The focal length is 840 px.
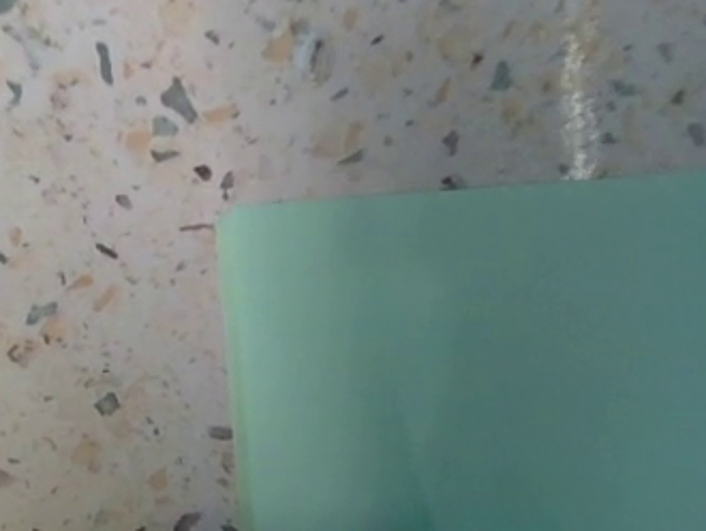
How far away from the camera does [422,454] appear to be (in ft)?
0.321

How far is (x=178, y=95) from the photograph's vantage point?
8.0cm

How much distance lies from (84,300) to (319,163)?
2.7 cm

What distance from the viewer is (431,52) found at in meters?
0.087

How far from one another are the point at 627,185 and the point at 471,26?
0.087ft

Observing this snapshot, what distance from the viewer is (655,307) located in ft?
0.337

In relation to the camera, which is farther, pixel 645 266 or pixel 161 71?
pixel 645 266

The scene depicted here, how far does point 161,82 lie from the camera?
0.079 meters

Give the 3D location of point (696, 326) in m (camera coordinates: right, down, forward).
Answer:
(0.043, 0.008, 0.105)

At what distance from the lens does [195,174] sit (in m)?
0.082

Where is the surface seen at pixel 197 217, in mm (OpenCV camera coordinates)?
(-16, -5, 83)

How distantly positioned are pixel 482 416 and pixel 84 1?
0.062 meters

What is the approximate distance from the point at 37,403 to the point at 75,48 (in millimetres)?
35

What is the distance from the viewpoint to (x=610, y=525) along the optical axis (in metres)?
0.109

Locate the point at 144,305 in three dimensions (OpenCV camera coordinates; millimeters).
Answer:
(-21, 4, 84)

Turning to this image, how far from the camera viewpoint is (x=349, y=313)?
91mm

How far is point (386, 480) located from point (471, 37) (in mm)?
50

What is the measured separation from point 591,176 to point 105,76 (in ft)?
0.175

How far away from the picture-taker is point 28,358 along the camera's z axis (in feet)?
0.267

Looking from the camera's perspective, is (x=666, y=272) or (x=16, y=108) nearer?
(x=16, y=108)

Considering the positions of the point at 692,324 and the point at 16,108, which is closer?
the point at 16,108
